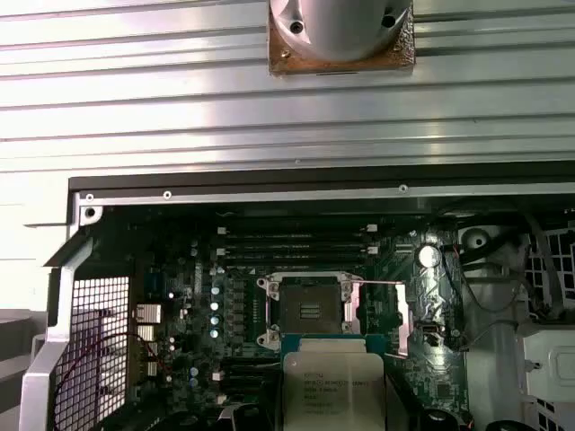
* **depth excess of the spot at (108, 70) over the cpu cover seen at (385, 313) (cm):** 7.9
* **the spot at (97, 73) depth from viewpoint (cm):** 41.6
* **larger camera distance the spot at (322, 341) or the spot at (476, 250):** spot at (476, 250)
